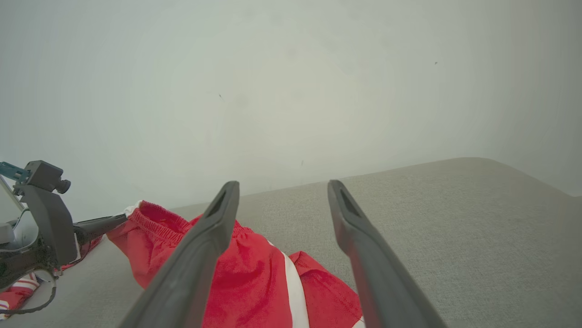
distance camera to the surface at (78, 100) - 0.645 metres.
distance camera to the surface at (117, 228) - 0.311 metres.
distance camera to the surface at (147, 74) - 0.606 metres.
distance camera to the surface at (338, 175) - 0.668 metres.
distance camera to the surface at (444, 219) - 0.317 metres.
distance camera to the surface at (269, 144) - 0.653 metres.
